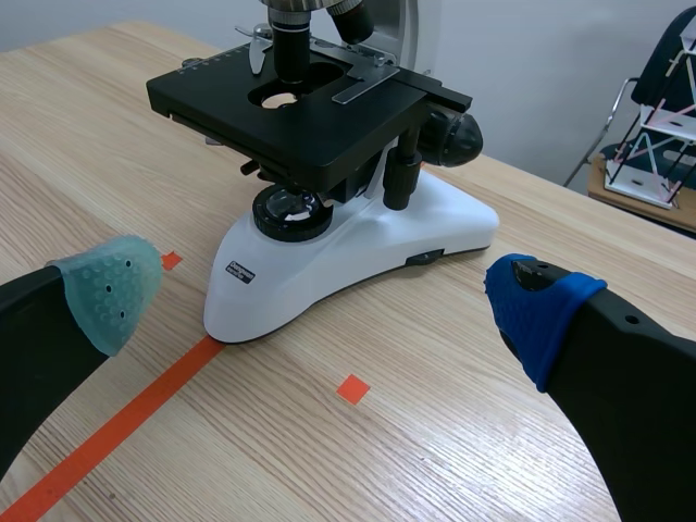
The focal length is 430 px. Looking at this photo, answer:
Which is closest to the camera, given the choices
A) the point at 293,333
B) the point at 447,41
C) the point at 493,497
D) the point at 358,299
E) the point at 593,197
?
the point at 493,497

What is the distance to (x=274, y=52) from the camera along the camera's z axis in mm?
262

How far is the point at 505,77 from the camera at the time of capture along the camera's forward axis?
1284 millimetres

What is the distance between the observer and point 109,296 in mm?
95

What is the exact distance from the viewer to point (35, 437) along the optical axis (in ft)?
0.944

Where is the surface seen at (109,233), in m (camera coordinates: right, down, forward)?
(-0.247, -0.026, 0.424)

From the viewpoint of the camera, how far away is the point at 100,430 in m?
0.293

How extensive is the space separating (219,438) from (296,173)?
197 millimetres

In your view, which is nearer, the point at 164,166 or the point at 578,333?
the point at 578,333

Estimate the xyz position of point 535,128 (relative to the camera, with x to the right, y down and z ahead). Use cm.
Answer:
(57.3, -41.2, 134.0)

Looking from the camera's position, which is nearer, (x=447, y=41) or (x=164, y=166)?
(x=164, y=166)

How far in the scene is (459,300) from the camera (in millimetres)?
403

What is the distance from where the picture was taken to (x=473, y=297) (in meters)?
0.406

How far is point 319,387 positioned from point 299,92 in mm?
216

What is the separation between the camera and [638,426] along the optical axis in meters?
0.071

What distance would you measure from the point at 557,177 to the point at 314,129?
1.373m

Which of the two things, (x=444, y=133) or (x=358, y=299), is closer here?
(x=444, y=133)

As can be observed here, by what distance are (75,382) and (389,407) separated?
265mm

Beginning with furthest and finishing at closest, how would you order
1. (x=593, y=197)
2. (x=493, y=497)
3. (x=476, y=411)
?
(x=593, y=197), (x=476, y=411), (x=493, y=497)

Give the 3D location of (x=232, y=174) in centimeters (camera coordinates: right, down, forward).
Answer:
(-14.6, -10.0, 50.5)

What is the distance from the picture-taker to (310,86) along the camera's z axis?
0.285 metres

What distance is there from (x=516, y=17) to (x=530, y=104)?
0.252m

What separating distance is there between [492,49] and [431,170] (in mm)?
920
